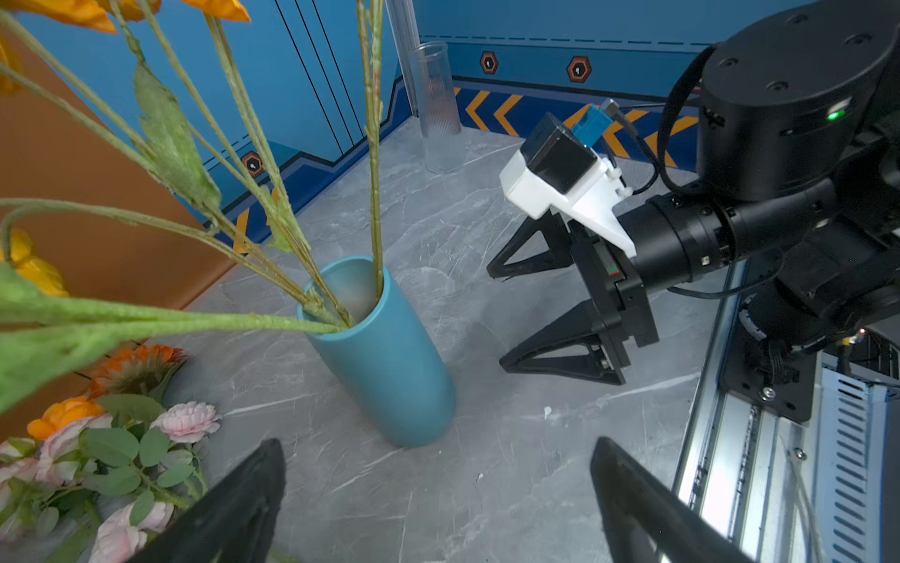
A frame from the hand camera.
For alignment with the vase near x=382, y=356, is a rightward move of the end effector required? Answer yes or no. No
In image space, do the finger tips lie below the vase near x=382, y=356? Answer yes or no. Yes
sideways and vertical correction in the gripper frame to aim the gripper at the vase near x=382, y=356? Left 3.8 cm, down 6.4 cm
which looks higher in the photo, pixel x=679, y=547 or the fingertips The fingertips
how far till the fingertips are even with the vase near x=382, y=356 11.9 cm
